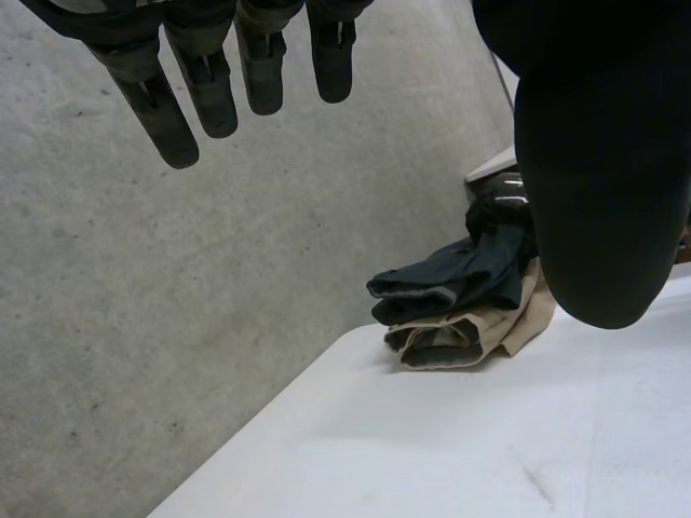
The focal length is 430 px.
Give the pixel coordinates of a tan garment. (481,338)
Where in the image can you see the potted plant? This photo doesn't show any potted plant.
Estimate depth: the spot at pixel (529,230). Roughly is fine. 0.60 m
Along the viewing direction, how far away is the spot at pixel (235,275)? Roughly is fine. 0.79 m
